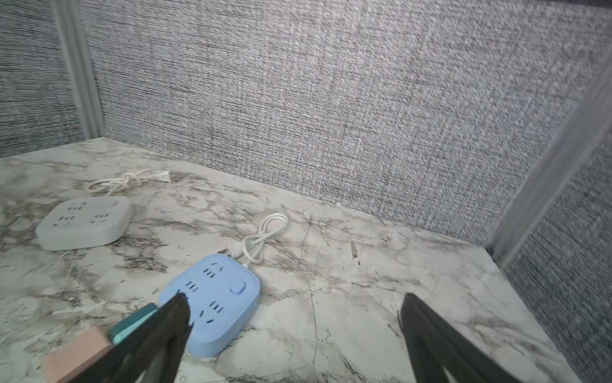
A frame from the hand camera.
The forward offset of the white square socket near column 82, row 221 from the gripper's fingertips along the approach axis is 20.7 cm.
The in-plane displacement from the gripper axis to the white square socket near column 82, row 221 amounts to 32.1 cm left and 10.8 cm down.
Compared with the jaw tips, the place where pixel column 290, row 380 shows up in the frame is lower.
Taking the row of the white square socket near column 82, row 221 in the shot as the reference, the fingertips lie below it.
